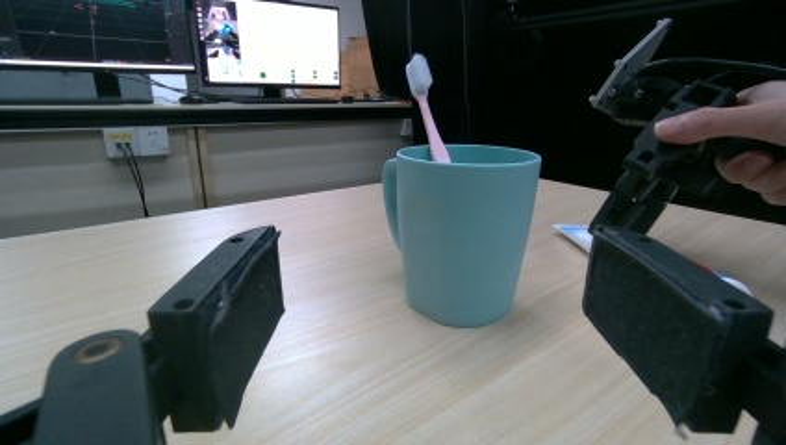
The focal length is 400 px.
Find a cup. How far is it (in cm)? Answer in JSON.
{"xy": [460, 204], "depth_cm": 21.4}
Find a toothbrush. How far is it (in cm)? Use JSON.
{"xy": [418, 73], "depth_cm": 28.5}
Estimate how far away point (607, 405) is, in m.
0.184
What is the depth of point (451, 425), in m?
0.173
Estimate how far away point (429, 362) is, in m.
0.213
